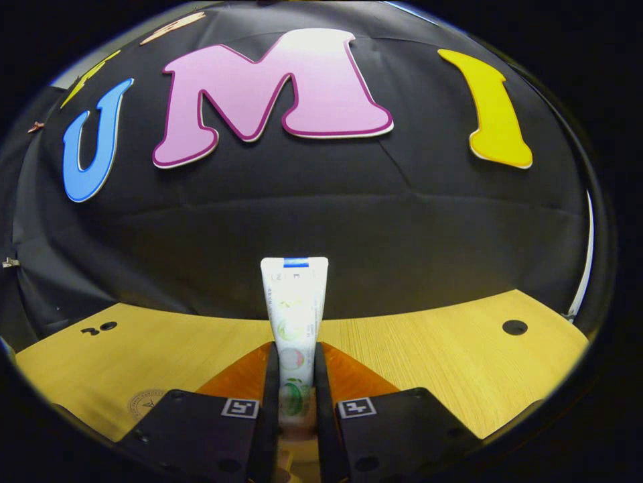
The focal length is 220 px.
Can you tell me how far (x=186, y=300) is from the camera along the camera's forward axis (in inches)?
14.52

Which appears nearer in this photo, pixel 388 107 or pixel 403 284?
pixel 388 107

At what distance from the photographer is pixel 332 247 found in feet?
1.026

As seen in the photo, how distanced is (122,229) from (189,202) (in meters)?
0.198

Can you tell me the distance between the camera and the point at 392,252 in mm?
315

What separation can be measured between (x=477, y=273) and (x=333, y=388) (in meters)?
0.380

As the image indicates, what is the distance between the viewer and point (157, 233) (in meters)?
0.299

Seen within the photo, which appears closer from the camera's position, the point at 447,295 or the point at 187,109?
the point at 187,109

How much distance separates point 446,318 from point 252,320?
0.369m

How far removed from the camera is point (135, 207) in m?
0.274

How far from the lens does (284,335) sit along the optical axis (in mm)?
113

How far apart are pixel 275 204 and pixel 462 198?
0.287 m

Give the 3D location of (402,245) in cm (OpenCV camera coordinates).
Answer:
(12.3, 0.6, 31.0)

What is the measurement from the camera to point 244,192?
27.9 cm

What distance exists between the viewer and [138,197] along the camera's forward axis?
267mm

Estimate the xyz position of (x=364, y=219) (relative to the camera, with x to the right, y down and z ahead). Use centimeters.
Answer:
(6.1, -3.6, 29.6)

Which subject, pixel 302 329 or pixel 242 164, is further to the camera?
pixel 242 164
